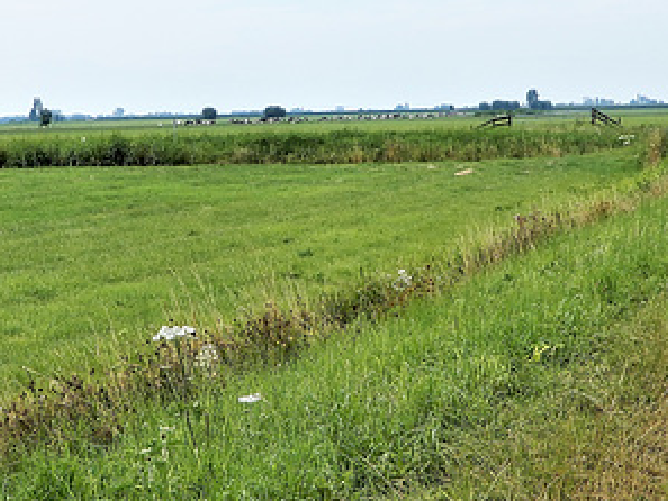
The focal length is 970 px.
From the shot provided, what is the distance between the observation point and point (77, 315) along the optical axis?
499 inches

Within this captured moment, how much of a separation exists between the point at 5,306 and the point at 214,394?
745cm

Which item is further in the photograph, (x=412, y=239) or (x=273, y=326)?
(x=412, y=239)

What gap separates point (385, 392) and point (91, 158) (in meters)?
44.7

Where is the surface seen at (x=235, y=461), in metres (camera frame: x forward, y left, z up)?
(5.24, 0.54, -1.14)

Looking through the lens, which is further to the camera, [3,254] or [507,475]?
[3,254]

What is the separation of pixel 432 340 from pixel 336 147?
42742mm

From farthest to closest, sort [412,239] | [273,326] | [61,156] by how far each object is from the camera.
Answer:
[61,156] → [412,239] → [273,326]

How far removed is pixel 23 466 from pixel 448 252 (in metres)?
9.75

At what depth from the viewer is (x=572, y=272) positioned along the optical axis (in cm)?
1044

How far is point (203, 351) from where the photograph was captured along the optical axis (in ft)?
24.7

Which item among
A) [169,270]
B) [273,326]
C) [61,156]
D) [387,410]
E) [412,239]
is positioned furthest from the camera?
[61,156]

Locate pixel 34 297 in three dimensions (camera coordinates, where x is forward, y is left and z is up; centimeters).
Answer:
(1409, 444, -70)

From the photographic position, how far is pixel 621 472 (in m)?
5.48

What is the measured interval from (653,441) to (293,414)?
2.18 meters

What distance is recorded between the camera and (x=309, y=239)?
65.8ft

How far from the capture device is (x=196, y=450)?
5.41 meters

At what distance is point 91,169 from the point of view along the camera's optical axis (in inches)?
1762

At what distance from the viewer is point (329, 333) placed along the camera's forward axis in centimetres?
901

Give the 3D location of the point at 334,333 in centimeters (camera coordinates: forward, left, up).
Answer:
(897, 1, -76)

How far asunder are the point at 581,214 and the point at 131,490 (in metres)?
13.3

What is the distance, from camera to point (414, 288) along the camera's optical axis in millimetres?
10796

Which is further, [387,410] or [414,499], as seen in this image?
[387,410]
